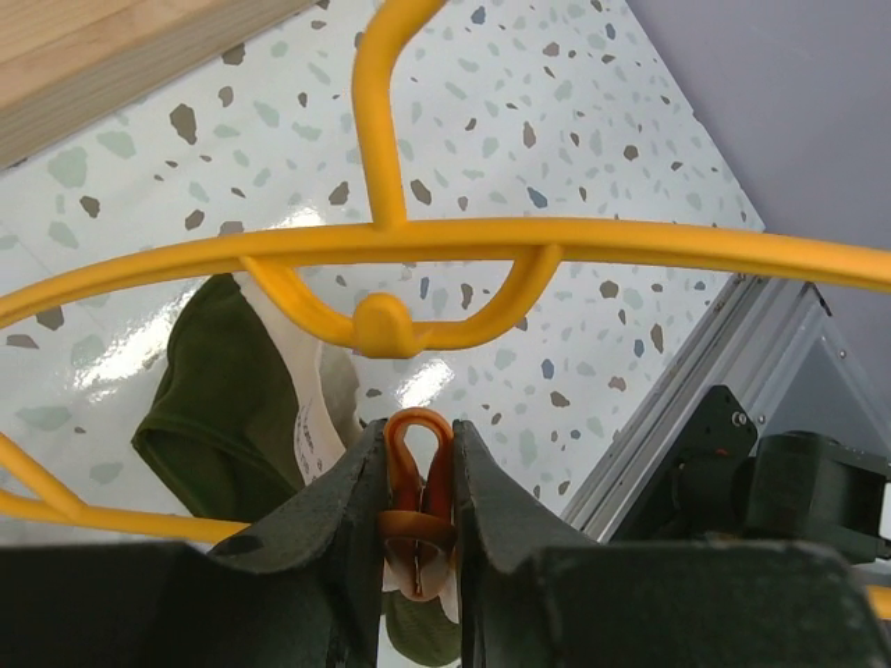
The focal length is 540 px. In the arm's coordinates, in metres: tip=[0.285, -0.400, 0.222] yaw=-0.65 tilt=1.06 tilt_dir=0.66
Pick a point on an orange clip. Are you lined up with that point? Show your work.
Orange clip: pixel (419, 535)
Going straight down, the gripper lands at: (291, 427)
Offset right in the image ≈ -0.014 m (measured parallel to the ground, though from here the point appears right of the landing spot)
Offset up in the image ≈ -0.022 m
Image right, in the arm's axes = (cos(yaw), sin(yaw)) = (cos(-0.65), sin(-0.65)) = (0.796, -0.605)
Image up, in the arm's axes = (-sin(yaw), cos(yaw)) = (0.605, 0.796)
Move = offset right × image right + offset up × image up = -0.014 × (0.796, -0.605) + (-0.022) × (0.605, 0.796) = (-0.024, -0.009) m
Goal = tip + move = (0.285, -0.400) + (-0.024, -0.009) = (0.261, -0.409) m
Length of the move = √((-0.024)² + (-0.009)²) = 0.026 m
Lined up (within 0.02 m)? 0.026 ≥ 0.02, so no
